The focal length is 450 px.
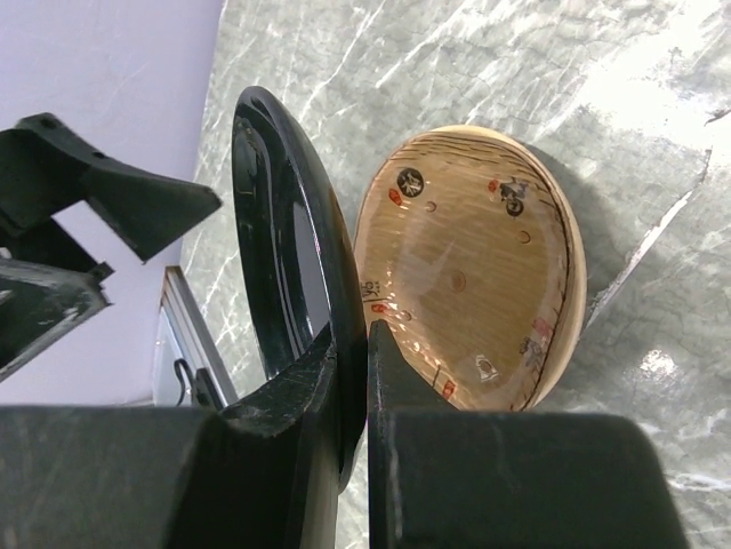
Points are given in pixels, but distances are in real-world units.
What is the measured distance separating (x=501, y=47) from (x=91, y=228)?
0.580 meters

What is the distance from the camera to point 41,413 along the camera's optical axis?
0.111 feet

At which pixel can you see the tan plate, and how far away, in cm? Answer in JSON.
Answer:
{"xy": [468, 263], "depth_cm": 23.3}

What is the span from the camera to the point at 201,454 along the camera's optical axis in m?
0.032

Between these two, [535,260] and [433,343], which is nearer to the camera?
[535,260]

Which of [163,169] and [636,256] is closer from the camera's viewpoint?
[636,256]

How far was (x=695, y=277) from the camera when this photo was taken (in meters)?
0.160

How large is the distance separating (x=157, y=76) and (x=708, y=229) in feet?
1.864

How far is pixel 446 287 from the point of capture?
24.7 centimetres

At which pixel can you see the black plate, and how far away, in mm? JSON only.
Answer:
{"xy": [274, 217], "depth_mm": 216}

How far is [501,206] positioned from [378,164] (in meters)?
0.105

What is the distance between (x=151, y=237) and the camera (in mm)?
266

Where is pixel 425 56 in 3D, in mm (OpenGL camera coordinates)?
(30, 124, -256)

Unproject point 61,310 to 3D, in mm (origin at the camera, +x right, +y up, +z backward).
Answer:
(-120, -15, -169)

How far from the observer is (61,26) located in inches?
17.91

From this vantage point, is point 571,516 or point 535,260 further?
point 535,260

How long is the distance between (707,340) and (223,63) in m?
0.507

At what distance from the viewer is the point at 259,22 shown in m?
0.418

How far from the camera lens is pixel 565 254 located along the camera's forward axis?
17.7 centimetres
